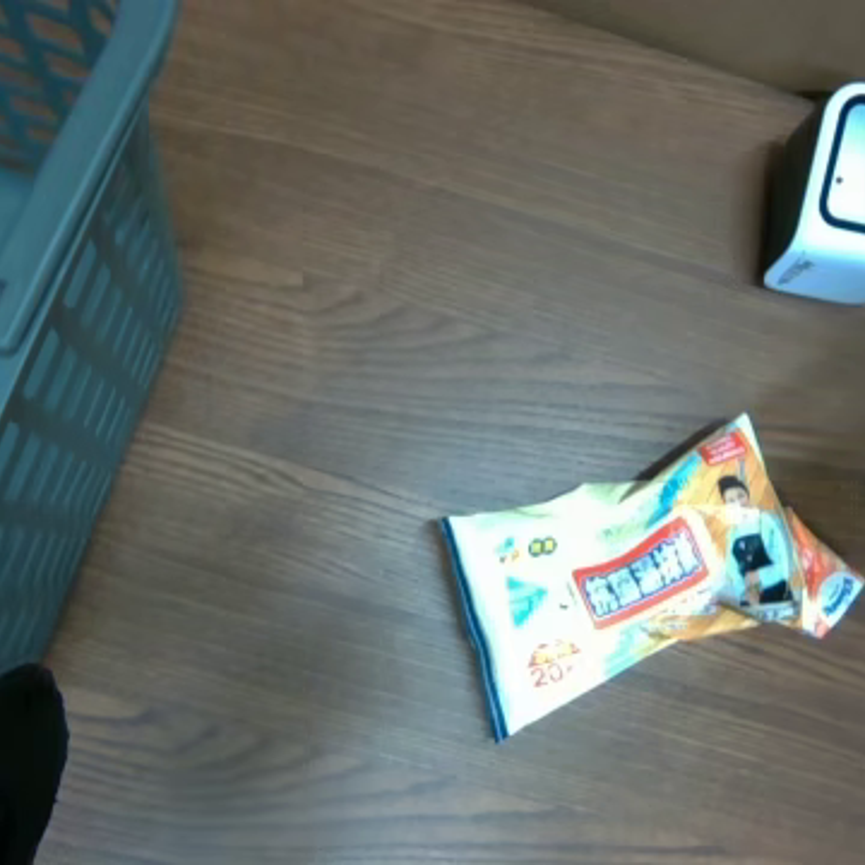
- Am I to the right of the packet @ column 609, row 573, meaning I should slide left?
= Nope
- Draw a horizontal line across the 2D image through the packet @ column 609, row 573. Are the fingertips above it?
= Nope
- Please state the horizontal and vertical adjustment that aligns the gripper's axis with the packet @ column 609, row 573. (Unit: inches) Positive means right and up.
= 3.5, -8.3
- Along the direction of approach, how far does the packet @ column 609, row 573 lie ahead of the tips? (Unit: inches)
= 12.4
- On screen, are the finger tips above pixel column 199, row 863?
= Yep
